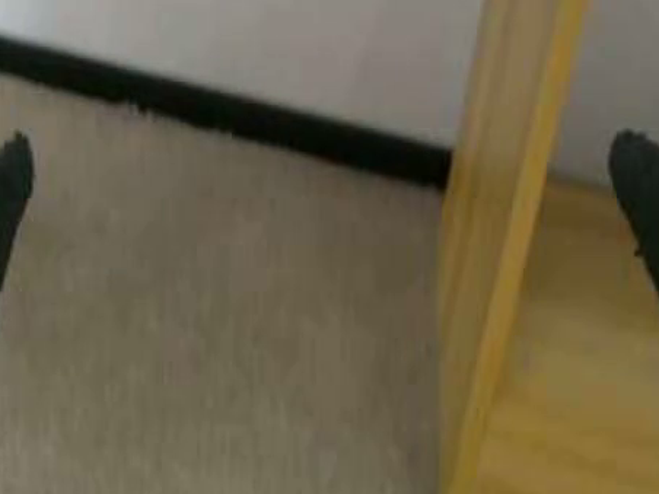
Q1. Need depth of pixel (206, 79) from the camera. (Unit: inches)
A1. Approximately 39.5 inches.

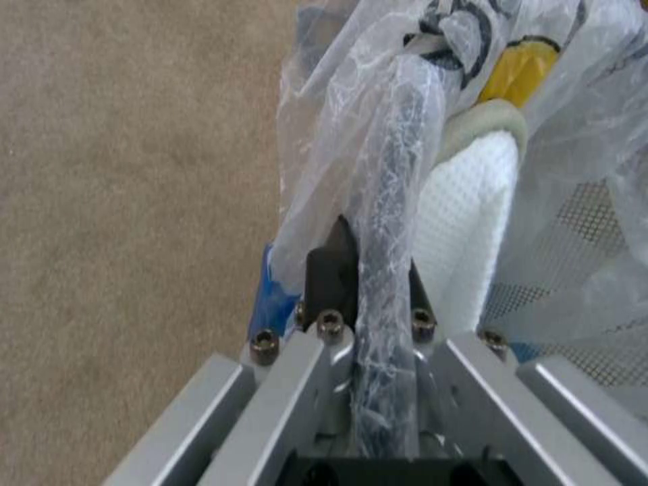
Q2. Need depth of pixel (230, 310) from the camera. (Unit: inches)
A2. Approximately 15.1 inches.

